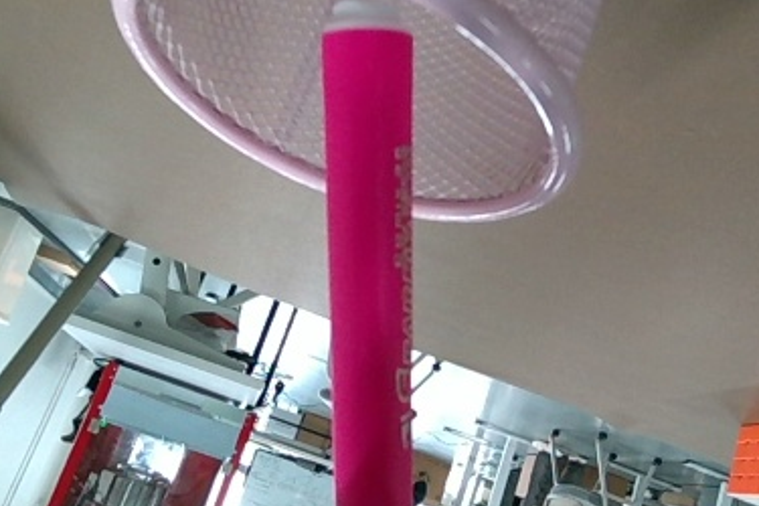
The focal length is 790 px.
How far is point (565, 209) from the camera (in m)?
0.376
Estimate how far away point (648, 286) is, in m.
0.432
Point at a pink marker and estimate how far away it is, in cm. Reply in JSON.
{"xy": [367, 51], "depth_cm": 10.9}
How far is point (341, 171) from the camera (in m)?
0.116
